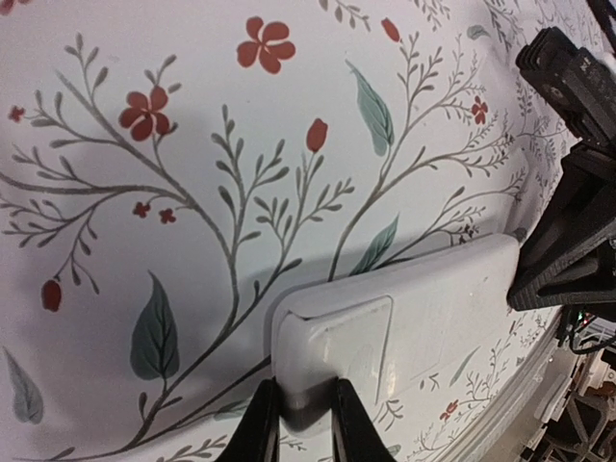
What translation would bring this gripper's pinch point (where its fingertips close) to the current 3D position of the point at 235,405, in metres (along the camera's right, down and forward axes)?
(-0.023, 0.007, 0.003)

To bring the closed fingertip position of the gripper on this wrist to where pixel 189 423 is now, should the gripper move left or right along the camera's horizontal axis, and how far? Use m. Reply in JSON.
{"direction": "left", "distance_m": 0.038}

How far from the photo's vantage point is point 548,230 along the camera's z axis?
0.14m

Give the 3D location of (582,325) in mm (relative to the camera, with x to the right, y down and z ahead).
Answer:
(362, 130, 307)

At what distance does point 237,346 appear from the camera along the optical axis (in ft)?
0.30

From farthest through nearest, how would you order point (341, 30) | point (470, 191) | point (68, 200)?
point (470, 191)
point (341, 30)
point (68, 200)

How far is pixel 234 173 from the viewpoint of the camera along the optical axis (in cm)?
8.1

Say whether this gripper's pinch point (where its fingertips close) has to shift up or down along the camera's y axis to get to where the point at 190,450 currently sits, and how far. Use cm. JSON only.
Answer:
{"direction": "down", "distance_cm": 2.5}

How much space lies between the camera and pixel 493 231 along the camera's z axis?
6.10 inches

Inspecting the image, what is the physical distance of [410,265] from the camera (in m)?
0.11

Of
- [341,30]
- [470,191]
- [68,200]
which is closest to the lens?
[68,200]

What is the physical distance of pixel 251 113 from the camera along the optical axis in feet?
0.26

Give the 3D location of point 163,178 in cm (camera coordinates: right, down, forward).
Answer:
(-3.4, -1.1, 7.3)

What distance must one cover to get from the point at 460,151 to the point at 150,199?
0.391 feet

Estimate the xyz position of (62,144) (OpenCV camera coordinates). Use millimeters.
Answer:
(-55, -18, 58)

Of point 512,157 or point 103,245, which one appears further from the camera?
point 512,157

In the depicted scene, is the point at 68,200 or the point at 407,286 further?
the point at 407,286

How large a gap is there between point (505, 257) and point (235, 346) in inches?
4.84

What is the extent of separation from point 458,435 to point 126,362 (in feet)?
0.84

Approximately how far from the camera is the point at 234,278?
0.09 m

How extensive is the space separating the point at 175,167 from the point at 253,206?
0.02 meters

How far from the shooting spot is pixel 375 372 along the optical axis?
0.10m

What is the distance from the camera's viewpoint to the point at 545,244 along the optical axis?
14.4 cm

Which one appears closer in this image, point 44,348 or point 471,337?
point 44,348

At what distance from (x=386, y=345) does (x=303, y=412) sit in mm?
34

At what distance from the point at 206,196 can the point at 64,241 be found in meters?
0.04

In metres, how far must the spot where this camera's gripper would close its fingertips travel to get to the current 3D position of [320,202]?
0.06
